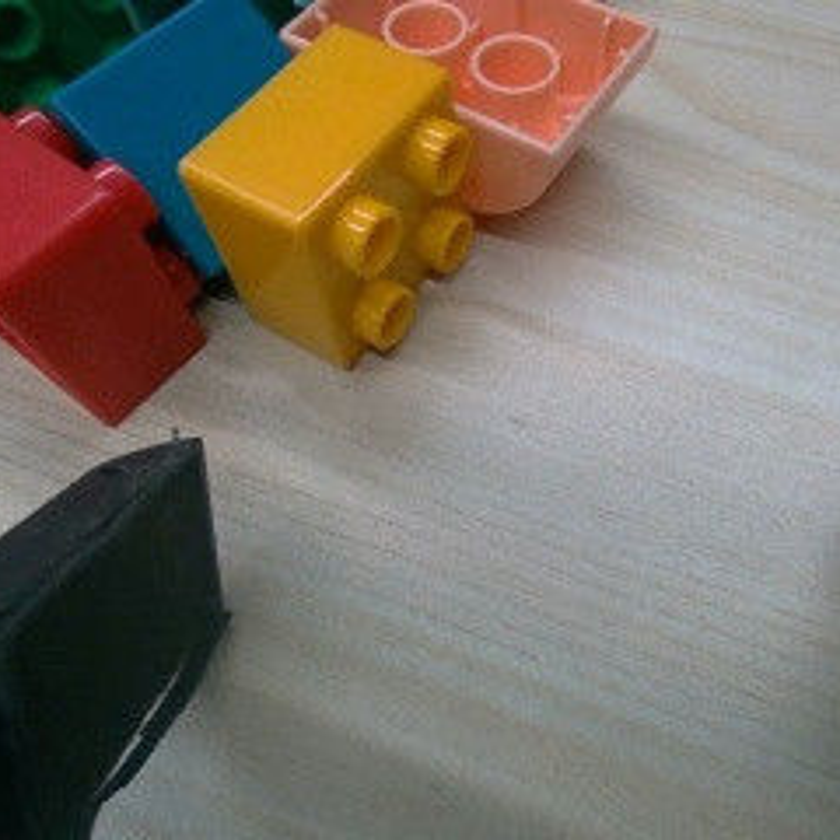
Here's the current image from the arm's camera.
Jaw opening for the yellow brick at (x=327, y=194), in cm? about 4.0 centimetres
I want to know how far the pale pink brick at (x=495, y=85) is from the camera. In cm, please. about 10.8 centimetres
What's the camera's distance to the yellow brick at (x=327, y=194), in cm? about 8.8 centimetres
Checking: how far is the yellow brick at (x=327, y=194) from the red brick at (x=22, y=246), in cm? about 3.4 centimetres
